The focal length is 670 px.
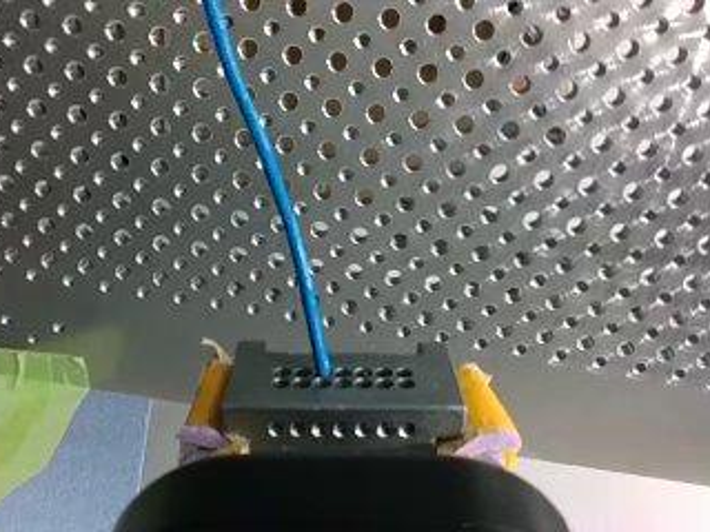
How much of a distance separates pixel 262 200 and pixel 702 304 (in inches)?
8.55

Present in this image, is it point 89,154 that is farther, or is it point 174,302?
point 174,302

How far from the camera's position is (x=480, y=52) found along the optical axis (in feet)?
0.94

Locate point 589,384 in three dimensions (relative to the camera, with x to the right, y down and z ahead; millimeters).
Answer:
(121, 61, 348)

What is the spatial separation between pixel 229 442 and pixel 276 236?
22.4 cm

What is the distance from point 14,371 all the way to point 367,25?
27.3 centimetres

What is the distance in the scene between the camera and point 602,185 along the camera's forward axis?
305 mm

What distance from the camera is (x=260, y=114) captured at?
30.7 centimetres

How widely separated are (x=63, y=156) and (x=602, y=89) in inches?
9.84

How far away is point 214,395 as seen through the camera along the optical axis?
115mm

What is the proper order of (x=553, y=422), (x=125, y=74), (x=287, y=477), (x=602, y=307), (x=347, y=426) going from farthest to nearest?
(x=553, y=422) → (x=602, y=307) → (x=125, y=74) → (x=347, y=426) → (x=287, y=477)

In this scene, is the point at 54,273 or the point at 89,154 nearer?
the point at 89,154

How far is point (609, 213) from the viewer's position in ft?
1.02

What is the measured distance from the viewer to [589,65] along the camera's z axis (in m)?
0.29

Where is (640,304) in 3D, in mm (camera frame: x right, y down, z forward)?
(137, 19, 327)

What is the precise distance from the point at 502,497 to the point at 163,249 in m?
0.29

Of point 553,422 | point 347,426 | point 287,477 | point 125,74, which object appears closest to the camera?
point 287,477

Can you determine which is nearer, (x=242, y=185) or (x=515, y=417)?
(x=242, y=185)

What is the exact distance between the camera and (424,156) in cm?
30.8

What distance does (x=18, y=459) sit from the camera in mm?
365

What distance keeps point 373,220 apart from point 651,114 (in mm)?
128

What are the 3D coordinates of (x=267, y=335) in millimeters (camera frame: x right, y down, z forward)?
(-47, 37, 354)

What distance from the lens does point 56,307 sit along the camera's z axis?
35.9cm
